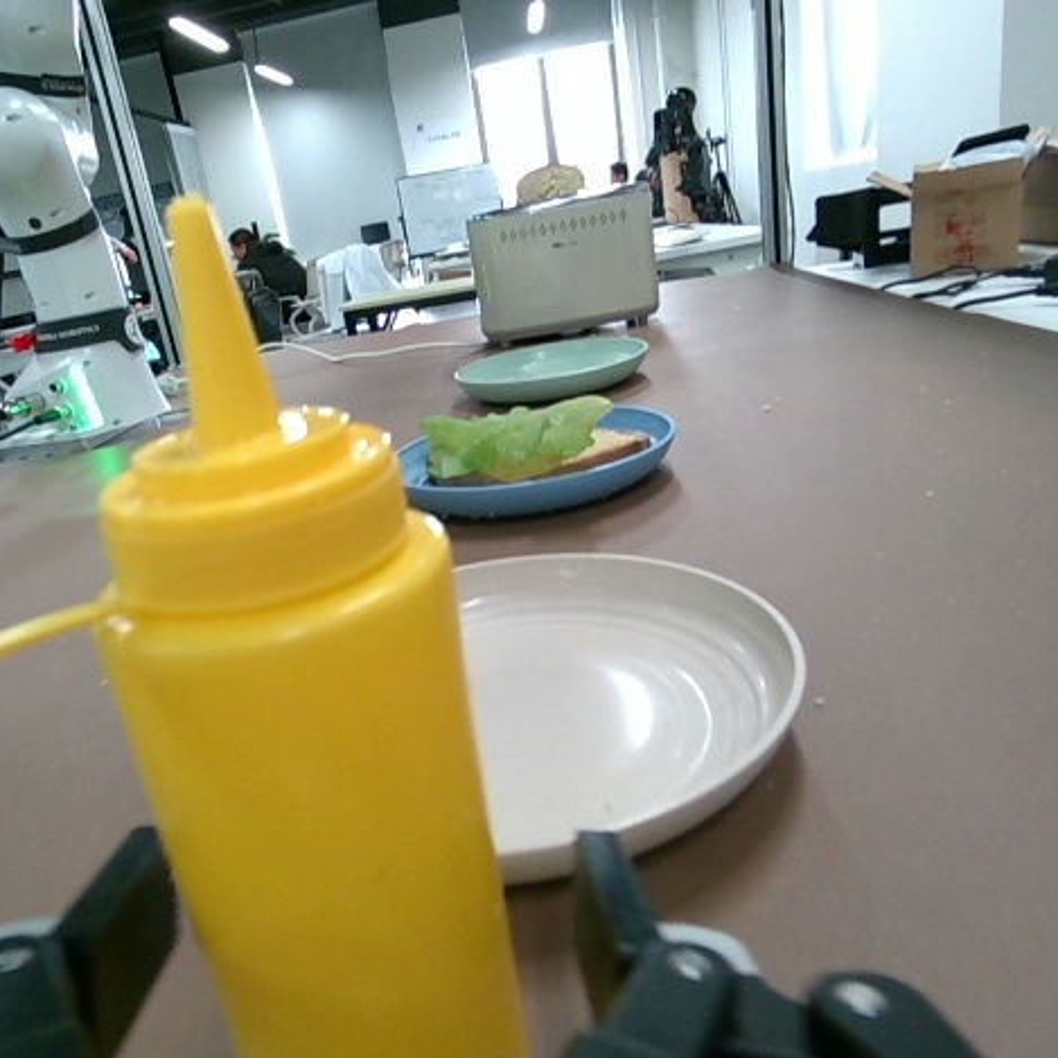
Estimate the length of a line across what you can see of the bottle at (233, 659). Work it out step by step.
Real span ≈ 4.3 cm
Edge pixels: (110, 679), (457, 624)
Apparent span = sqrt((457 - 110)^2 + (679 - 624)^2) = 351 px
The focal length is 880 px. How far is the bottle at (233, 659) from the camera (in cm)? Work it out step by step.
Distance = focal length * real span / apparent span = 880 * 4.3 / 351 = 10.8 cm
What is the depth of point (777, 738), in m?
0.239
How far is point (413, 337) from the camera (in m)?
1.505
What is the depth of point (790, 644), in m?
0.290
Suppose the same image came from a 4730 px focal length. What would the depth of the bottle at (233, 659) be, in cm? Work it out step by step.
Distance = focal length * real span / apparent span = 4730 * 4.3 / 351 = 57.9 cm
